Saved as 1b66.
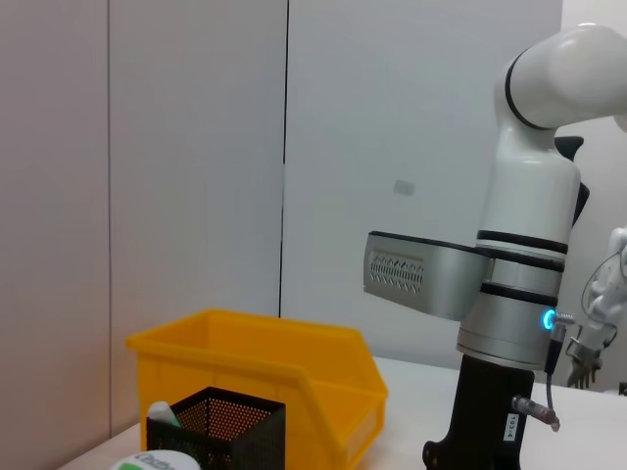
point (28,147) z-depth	49.9 cm
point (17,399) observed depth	51.1 cm
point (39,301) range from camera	52.3 cm
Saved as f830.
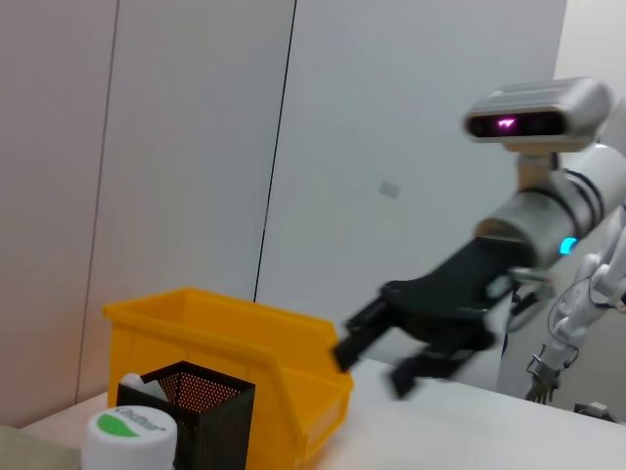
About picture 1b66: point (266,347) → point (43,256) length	23.6 cm
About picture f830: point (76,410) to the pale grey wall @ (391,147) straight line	56.2 cm
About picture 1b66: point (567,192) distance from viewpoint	41.3 cm
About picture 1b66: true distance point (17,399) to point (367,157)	58.2 cm
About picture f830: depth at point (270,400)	49.0 cm
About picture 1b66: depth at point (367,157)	90.8 cm
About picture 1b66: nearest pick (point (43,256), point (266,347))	point (43,256)
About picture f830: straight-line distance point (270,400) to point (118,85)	34.1 cm
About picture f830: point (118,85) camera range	59.5 cm
